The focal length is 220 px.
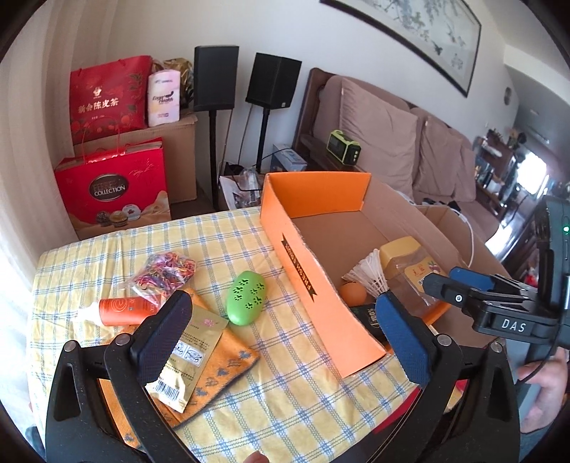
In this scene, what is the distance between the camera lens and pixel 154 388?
0.150 m

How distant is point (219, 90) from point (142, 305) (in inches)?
24.94

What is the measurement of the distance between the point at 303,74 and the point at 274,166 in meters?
0.486

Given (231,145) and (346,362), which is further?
(231,145)

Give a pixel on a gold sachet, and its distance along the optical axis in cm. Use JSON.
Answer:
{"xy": [192, 352], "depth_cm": 19.0}

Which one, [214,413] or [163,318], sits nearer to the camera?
[163,318]

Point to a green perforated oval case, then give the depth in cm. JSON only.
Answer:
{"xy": [246, 297], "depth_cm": 24.3}

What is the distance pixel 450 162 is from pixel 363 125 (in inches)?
35.83

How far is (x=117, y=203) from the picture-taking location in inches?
17.89

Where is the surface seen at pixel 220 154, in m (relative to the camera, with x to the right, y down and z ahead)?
(-0.287, -0.348, 0.946)

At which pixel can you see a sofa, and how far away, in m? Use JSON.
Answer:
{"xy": [392, 135], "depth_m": 0.893}

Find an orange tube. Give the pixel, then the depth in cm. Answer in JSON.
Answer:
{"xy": [124, 310], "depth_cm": 18.9}

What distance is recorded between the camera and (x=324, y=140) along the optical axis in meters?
0.943

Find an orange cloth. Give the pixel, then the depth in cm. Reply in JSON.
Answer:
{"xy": [228, 367], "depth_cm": 18.6}

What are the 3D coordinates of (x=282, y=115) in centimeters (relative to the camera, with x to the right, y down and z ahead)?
(-0.3, -55.8, 97.0)

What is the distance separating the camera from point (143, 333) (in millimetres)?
65

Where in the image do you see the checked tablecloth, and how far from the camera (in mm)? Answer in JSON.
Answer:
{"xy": [285, 398], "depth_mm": 180}

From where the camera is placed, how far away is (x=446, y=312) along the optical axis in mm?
296

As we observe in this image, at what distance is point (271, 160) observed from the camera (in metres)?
1.098

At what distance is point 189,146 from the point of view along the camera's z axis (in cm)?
56.0

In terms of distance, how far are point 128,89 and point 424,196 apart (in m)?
1.483

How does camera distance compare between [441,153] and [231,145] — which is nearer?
[231,145]

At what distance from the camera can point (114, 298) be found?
0.198 metres
